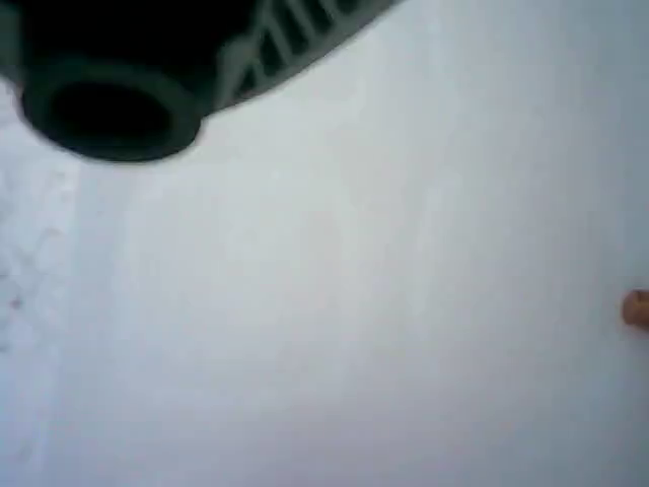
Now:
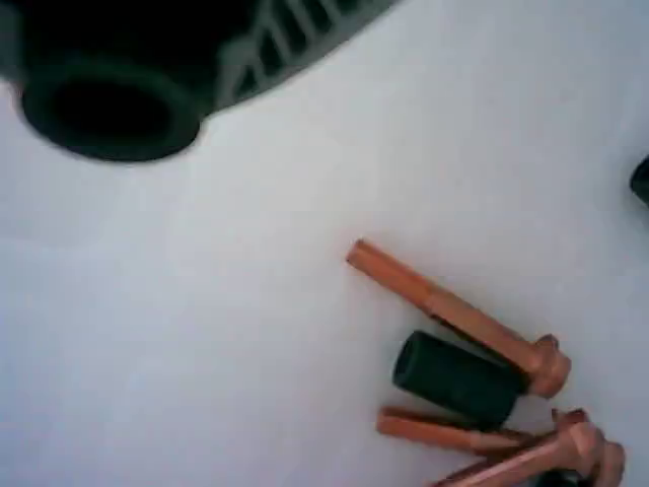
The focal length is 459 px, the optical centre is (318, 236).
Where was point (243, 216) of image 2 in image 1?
[99, 183]
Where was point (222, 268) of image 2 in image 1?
[93, 253]
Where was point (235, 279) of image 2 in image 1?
[113, 263]
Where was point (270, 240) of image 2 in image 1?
[142, 207]
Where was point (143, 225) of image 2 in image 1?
out of view
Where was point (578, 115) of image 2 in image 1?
out of view
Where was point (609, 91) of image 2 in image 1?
out of view
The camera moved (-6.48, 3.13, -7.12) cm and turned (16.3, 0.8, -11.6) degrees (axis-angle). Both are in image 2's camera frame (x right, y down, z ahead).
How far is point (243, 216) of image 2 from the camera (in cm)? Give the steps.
Same point in image 1: (99, 183)
Lens distortion: small
Corrected for the turn = (99, 183) rotated by (-16.3, -0.8, 11.6) degrees = (94, 270)
Parallax in x = 94 - 243 = -149 px
Pixels from centre = 94 - 318 = -224 px
Depth = (focal length · move right - pixels from centre · move ahead) / parallax = (459 · (-6.48) - (-224) · (-7.12)) / (-149) = (-2974.32 - 1594.88) / (-149) = -4569.2 / (-149) = 30.7 cm
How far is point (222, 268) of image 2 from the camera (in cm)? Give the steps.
Same point in image 1: (93, 253)
Lens distortion: small
Corrected for the turn = (93, 253) rotated by (-16.3, -0.8, 11.6) degrees = (64, 339)
Parallax in x = 64 - 222 = -158 px
Pixels from centre = 64 - 318 = -254 px
Depth = (focal length · move right - pixels from centre · move ahead) / parallax = (459 · (-6.48) - (-254) · (-7.12)) / (-158) = (-2974.32 - 1808.48) / (-158) = -4782.8 / (-158) = 30.3 cm
